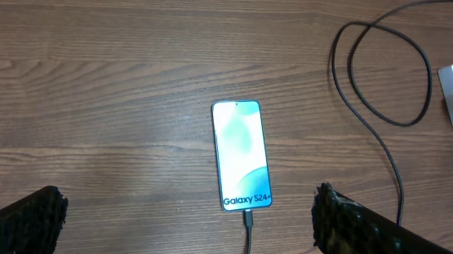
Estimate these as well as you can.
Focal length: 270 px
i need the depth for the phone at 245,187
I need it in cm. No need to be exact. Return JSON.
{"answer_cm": 38}
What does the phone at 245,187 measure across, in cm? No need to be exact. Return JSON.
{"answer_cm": 7}
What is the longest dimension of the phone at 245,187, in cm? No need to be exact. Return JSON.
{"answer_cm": 16}
